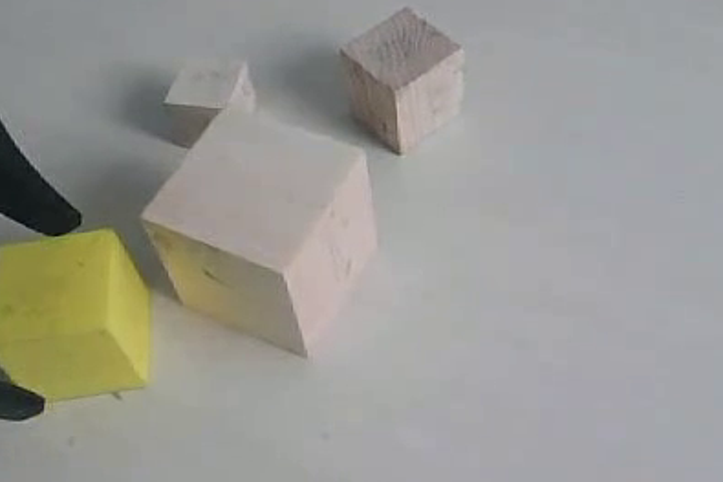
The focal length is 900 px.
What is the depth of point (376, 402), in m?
0.443
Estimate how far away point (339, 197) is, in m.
0.421
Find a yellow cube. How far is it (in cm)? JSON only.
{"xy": [66, 332], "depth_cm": 41.7}
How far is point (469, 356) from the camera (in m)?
0.449
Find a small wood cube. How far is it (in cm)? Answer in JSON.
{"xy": [403, 66], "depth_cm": 49.6}
